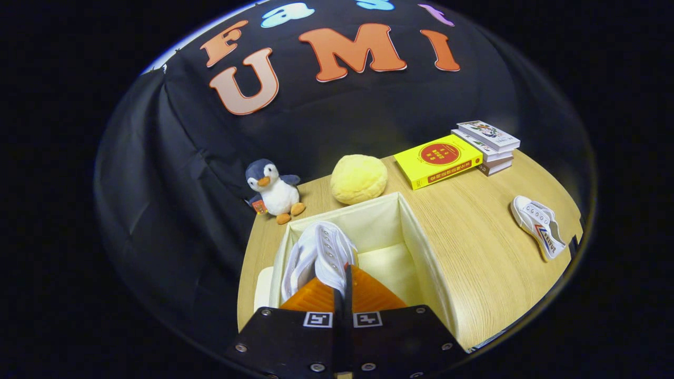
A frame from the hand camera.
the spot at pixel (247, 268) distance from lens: 41.7 cm.
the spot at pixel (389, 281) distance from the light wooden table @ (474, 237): 21.9 cm.
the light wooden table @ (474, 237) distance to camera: 29.1 cm.
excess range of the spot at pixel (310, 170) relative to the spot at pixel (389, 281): 48.6 cm.
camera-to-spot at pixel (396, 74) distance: 47.5 cm.
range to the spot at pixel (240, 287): 35.7 cm.
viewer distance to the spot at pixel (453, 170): 43.4 cm.
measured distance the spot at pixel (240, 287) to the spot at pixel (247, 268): 7.6 cm.
